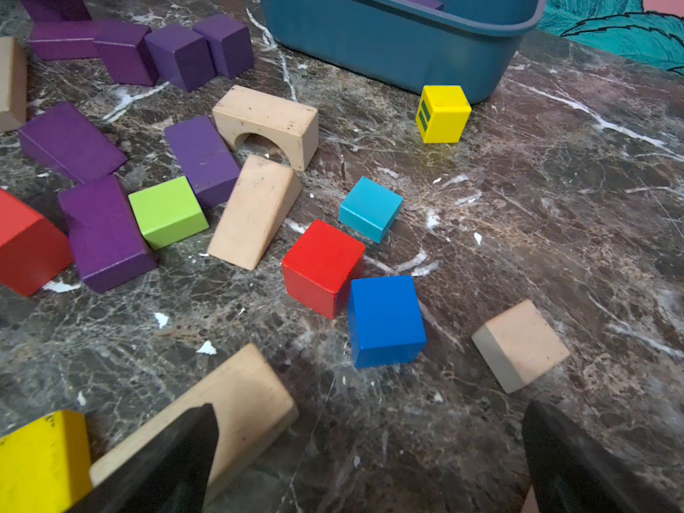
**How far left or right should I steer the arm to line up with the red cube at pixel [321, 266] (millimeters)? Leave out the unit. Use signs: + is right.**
-21

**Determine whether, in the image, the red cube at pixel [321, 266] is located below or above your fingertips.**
above

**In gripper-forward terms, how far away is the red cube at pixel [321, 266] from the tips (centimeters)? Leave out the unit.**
6.3

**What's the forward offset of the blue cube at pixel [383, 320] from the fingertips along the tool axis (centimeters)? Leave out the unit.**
4.5

